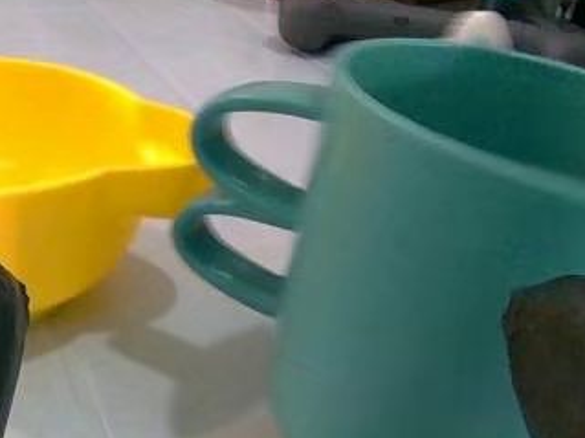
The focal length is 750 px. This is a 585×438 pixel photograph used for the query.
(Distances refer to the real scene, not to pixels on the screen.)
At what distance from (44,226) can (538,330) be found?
0.117 metres

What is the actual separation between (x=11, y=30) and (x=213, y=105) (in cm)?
35.4

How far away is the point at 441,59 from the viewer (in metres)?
0.178

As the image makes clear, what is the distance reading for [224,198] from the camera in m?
0.181

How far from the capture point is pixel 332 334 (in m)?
0.148

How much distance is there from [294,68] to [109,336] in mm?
298

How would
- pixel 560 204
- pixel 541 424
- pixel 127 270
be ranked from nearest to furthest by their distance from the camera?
pixel 541 424 → pixel 560 204 → pixel 127 270

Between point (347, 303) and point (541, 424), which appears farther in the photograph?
point (347, 303)

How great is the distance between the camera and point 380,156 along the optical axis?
5.17 inches

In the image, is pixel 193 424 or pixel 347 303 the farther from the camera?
pixel 193 424

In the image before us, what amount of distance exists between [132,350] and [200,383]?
23mm

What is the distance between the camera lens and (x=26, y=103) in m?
0.246

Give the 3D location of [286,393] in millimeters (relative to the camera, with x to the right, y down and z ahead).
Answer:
(-1, 38, 163)

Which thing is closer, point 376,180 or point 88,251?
point 376,180

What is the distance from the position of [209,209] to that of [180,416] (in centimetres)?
5.4

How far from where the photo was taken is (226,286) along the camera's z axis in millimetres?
196

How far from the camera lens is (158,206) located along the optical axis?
0.617 feet

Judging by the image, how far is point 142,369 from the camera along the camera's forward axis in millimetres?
200

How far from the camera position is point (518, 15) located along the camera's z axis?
0.544 m

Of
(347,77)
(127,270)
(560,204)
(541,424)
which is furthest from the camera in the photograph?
(127,270)

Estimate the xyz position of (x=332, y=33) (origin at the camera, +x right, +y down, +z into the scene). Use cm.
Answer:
(2.5, -11.9, 49.3)

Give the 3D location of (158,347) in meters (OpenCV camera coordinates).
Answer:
(-0.038, 0.037, 0.209)
